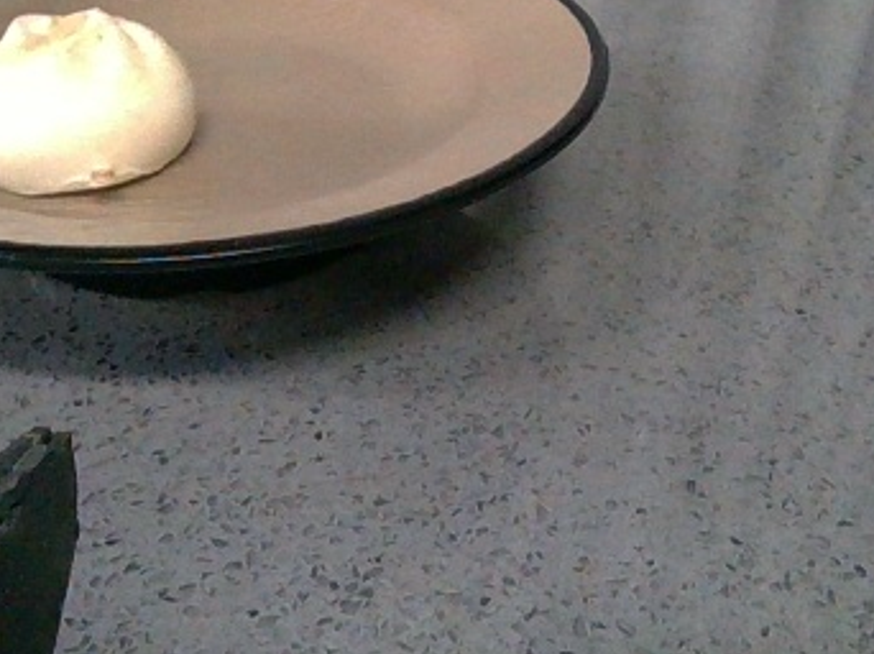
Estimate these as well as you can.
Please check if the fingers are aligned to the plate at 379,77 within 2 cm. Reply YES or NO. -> NO.
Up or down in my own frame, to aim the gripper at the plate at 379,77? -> Down.
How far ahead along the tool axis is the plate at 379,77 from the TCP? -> 21.4 cm.
